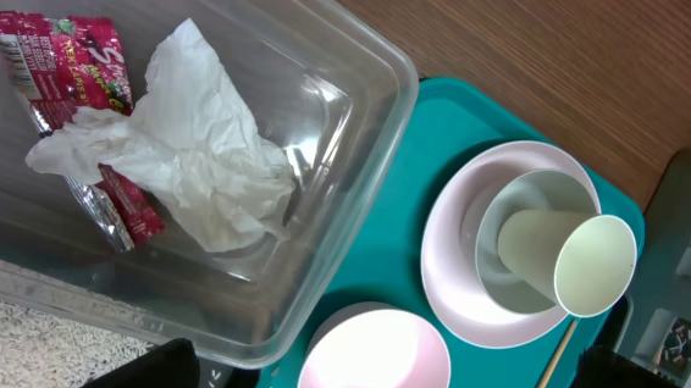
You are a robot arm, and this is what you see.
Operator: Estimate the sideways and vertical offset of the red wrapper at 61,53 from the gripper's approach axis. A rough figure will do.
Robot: 18 centimetres to the left, 6 centimetres up
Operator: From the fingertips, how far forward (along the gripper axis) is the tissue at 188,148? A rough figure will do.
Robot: 16 centimetres
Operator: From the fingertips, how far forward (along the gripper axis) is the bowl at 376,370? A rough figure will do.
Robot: 18 centimetres
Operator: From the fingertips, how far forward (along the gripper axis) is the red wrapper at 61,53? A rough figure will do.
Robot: 16 centimetres
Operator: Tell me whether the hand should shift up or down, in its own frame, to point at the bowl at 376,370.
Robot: down
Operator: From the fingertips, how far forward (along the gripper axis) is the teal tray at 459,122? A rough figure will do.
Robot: 26 centimetres
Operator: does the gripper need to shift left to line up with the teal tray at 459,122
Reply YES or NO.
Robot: NO
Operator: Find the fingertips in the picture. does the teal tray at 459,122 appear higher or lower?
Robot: higher
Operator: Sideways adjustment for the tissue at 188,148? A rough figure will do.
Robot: 12 centimetres to the left
